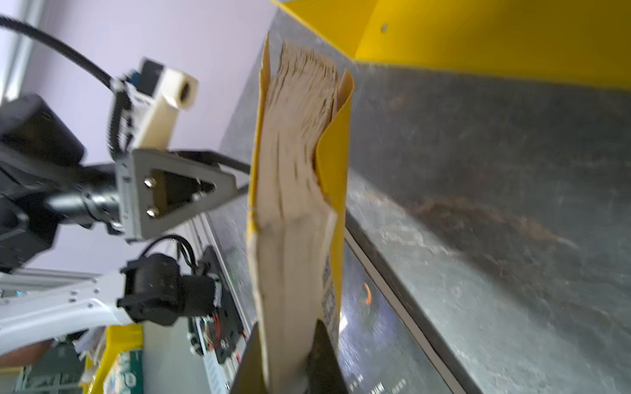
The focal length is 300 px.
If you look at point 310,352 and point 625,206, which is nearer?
point 310,352

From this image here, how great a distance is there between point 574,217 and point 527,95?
0.296 ft

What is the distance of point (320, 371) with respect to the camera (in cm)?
7.4

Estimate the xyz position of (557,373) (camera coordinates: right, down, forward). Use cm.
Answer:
(14.3, 9.8, 20.6)

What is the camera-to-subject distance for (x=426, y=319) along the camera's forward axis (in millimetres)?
266

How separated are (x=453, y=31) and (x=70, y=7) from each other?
1.984 feet

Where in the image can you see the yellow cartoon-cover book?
[292,196]

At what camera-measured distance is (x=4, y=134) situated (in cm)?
20.3

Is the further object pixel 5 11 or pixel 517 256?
pixel 5 11

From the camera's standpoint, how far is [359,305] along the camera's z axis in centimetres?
29.3

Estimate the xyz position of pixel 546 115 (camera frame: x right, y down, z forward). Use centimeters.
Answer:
(16.6, -5.7, 23.2)

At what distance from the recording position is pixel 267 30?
0.627 metres

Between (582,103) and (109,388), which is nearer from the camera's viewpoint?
(582,103)

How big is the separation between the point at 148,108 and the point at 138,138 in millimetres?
28

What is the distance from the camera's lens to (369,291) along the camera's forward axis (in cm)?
28.9

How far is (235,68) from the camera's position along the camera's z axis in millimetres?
632

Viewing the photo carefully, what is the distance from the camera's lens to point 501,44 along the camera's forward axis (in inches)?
9.93

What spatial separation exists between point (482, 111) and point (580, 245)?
0.371ft
